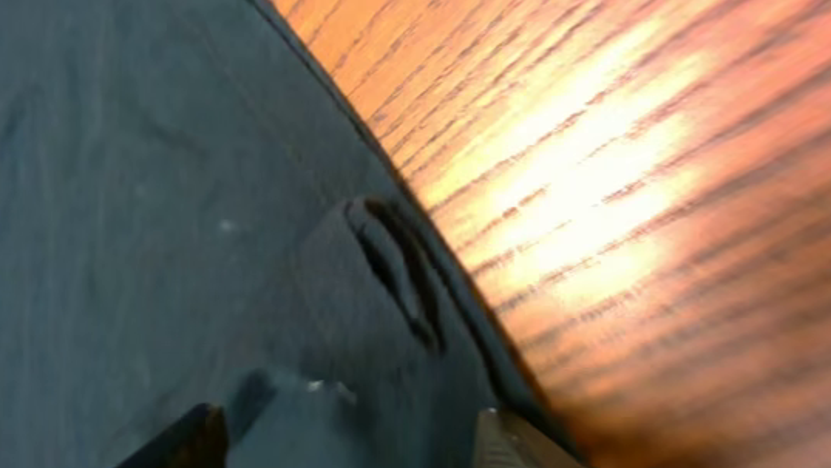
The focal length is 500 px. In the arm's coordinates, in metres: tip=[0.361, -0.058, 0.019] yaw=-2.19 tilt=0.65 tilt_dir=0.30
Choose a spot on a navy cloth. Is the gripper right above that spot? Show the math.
Navy cloth: pixel (145, 250)
Going straight down, the gripper lands at: (407, 393)
Gap right in the picture: about -0.102 m
Gap up in the picture: about 0.029 m
Picture right, in the arm's axes = (cos(yaw), sin(yaw)) = (cos(-2.19), sin(-2.19)) = (-0.580, -0.814)
Picture up, in the arm's axes = (-sin(yaw), cos(yaw)) = (0.814, -0.580)
Move = gap right * picture right + gap up * picture up = -0.102 * (-0.580, -0.814) + 0.029 * (0.814, -0.580) = (0.083, 0.066) m
New position = tip + move = (0.361, -0.058) + (0.083, 0.066) = (0.444, 0.008) m
Length of the move = sqrt(0.083^2 + 0.066^2) = 0.106 m
Lined up (within 0.02 m)? 0.106 >= 0.02, so no
